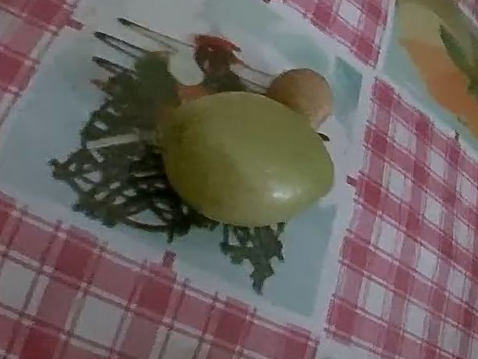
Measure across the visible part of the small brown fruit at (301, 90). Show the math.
Real span ≈ 2.2 cm
Edge pixels: (278, 75), (332, 111)
Apparent span = sqrt((332 - 278)^2 + (111 - 75)^2) = 65 px
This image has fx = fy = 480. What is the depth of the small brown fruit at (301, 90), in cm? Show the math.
Distance = focal length * real span / apparent span = 480 * 2.2 / 65 = 16.2 cm
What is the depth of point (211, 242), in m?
0.151
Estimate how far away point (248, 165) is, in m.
0.124
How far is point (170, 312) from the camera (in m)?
0.141
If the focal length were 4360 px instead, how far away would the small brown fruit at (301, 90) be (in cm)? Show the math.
Distance = focal length * real span / apparent span = 4360 * 2.2 / 65 = 147.6 cm
